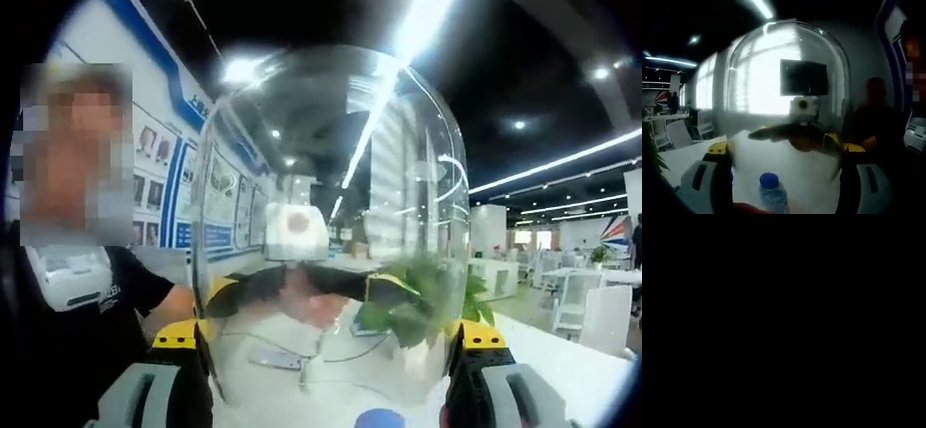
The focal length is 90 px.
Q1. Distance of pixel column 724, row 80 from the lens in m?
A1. Depth: 1.83 meters.

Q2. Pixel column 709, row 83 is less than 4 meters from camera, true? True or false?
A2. True.

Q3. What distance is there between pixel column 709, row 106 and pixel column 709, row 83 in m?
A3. My estimate is 0.68 meters.

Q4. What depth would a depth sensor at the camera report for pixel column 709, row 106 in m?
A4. That's 2.01 meters.

